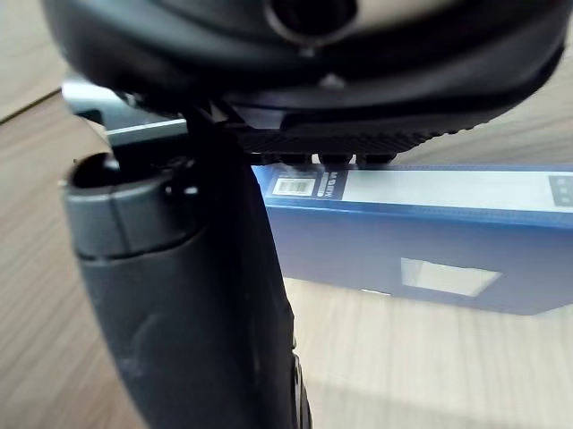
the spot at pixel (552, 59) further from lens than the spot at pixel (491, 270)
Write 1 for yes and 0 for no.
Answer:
0
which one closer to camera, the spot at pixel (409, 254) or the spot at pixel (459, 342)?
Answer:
the spot at pixel (409, 254)
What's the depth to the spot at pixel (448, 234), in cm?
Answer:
12.5cm
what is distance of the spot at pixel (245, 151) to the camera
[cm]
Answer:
7.9cm
